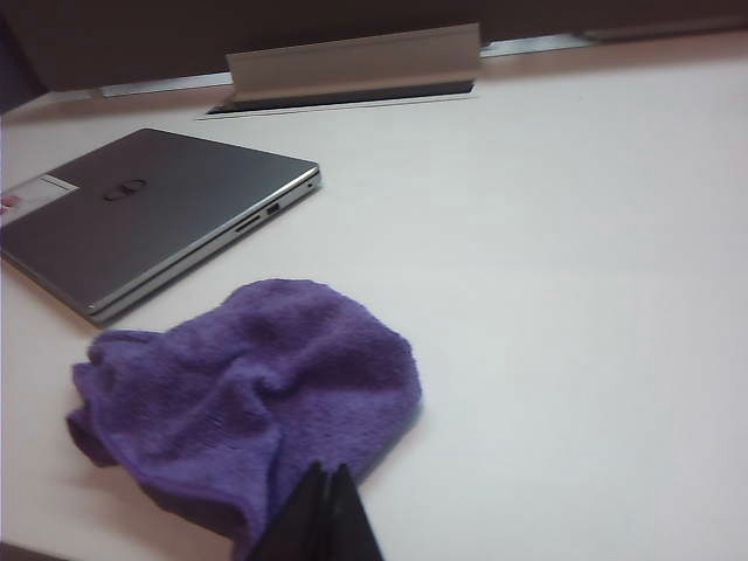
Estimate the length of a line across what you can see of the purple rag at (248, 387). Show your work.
Physical size ≈ 12.7 cm
Edges: (157, 503), (328, 287)
Apparent size = √((328 - 157)² + (503 - 287)²) = 275 px
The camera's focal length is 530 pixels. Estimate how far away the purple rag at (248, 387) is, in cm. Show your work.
Depth = focal length × physical size / apparent size = 530 × 12.7 / 275 = 24.5 cm
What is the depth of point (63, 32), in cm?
86.0
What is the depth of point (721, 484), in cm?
20.7
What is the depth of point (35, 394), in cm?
32.5
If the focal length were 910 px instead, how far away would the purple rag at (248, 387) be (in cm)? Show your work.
Depth = focal length × physical size / apparent size = 910 × 12.7 / 275 = 42.0 cm
